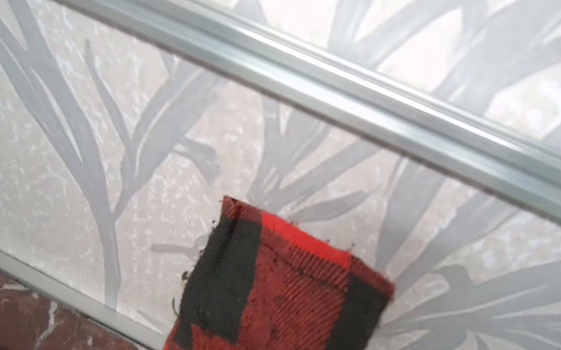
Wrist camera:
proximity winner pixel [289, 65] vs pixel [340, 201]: Pixel [289, 65].
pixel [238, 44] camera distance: 25.4 centimetres.
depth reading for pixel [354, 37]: 26.7 centimetres.
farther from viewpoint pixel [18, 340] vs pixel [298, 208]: Pixel [18, 340].
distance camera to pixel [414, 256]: 32.2 centimetres.
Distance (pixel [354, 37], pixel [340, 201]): 12.6 centimetres.
